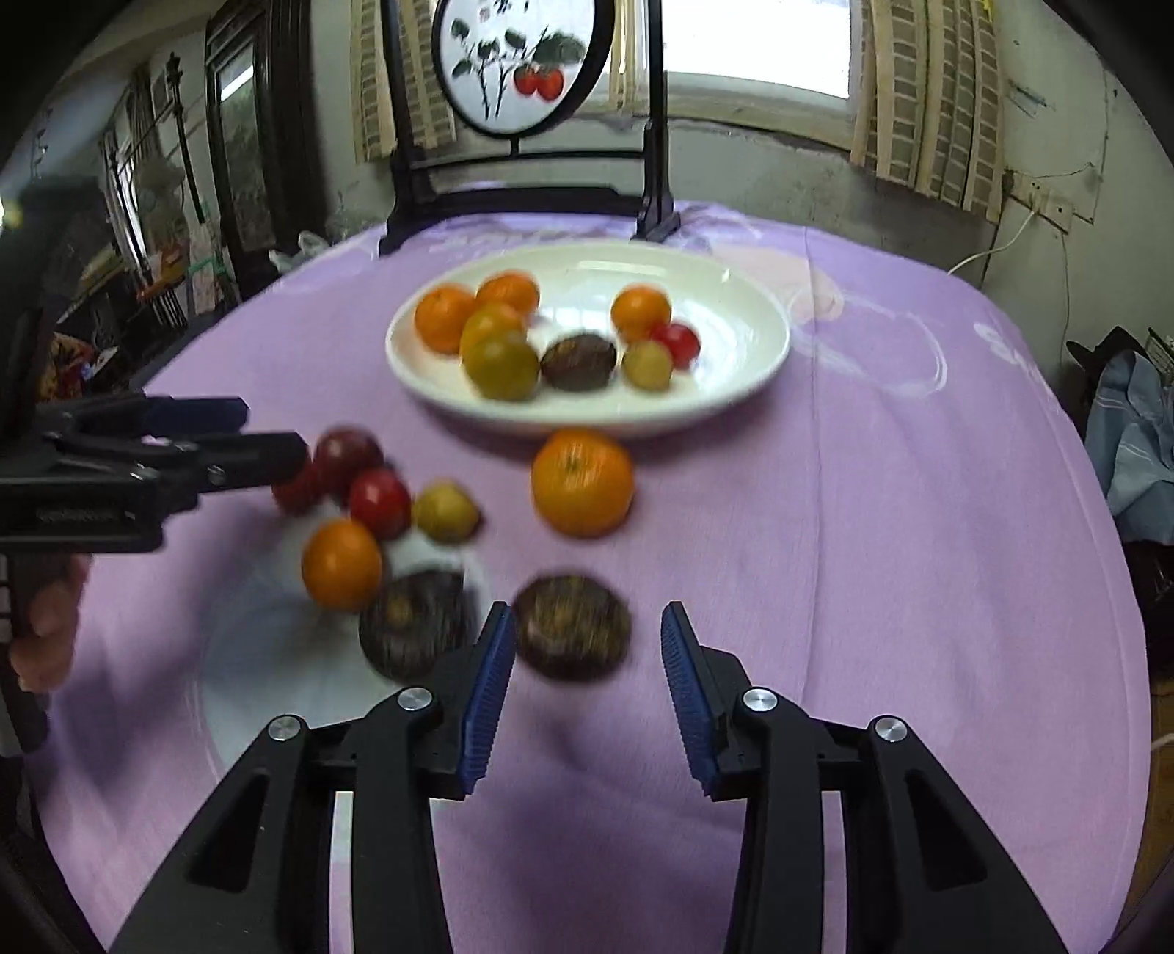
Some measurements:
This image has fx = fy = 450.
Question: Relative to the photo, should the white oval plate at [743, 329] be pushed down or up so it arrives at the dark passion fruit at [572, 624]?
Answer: down

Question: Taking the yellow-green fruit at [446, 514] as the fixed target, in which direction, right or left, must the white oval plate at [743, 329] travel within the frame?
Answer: left

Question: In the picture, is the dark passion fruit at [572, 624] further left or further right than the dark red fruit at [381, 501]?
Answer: right

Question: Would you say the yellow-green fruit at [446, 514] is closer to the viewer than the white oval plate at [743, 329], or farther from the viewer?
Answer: closer

